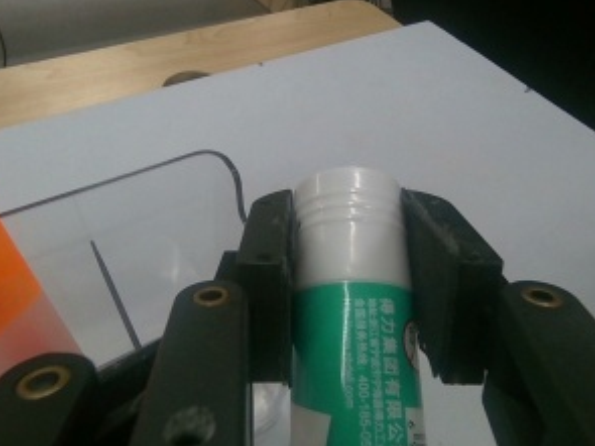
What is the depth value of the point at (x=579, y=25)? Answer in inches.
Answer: 32.3
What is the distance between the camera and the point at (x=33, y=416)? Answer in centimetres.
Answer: 5.3
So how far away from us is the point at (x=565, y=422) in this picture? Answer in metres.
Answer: 0.051
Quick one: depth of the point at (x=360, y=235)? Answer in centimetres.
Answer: 9.2
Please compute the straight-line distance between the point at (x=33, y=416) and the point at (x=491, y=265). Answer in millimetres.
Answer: 70
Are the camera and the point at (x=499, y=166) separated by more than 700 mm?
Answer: no
